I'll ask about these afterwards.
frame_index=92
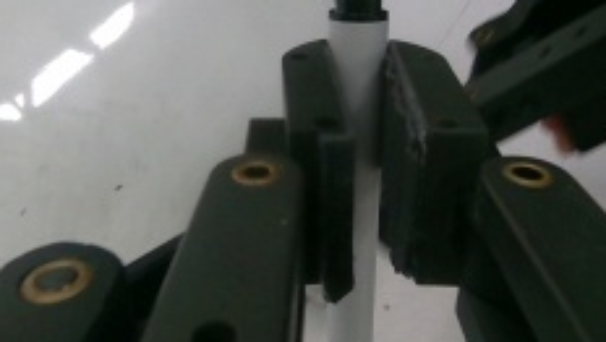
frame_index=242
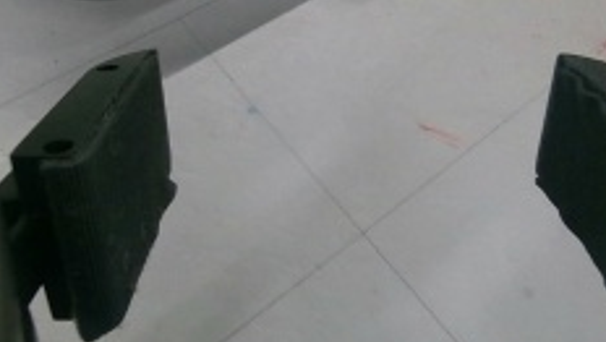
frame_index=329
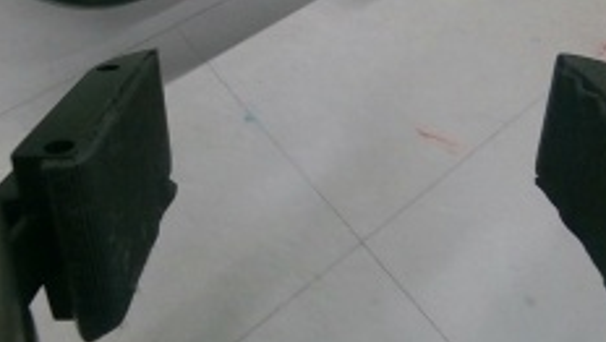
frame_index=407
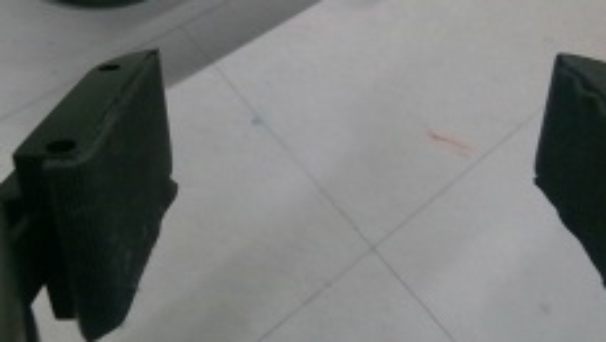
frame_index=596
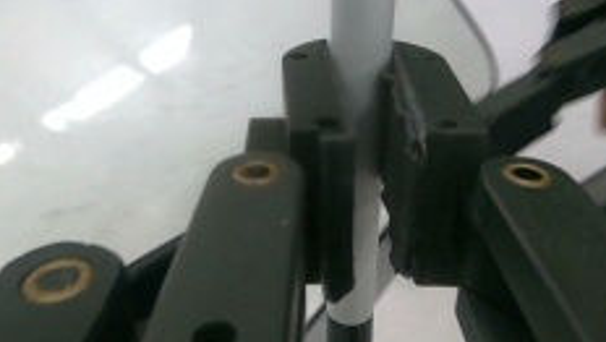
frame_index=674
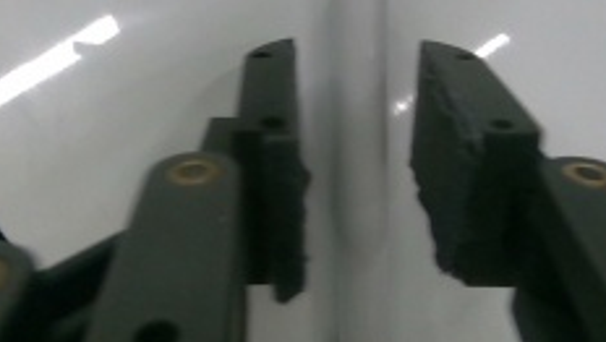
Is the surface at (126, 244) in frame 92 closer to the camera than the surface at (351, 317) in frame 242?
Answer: No.
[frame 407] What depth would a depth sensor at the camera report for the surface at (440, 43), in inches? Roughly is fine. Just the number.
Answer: 7
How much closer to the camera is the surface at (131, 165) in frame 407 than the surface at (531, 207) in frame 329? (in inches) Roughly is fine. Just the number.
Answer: 3
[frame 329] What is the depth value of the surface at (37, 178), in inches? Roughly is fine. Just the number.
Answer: 3
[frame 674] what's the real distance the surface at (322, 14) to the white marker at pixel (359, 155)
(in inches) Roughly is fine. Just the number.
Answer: 1
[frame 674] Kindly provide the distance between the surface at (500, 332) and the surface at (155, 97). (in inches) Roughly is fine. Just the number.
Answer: 4
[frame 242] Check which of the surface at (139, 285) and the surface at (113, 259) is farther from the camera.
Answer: surface at (139, 285)
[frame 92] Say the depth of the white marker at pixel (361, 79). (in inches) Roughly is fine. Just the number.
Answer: 4
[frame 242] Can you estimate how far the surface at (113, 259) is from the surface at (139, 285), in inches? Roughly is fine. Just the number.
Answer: 3
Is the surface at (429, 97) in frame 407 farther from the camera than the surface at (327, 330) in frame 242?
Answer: Yes.
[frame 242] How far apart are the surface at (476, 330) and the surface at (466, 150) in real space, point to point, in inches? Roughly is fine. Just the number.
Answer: 2
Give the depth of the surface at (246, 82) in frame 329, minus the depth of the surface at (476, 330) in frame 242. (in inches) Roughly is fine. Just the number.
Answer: 1
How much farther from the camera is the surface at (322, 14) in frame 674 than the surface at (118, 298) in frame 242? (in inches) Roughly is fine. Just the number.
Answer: 1
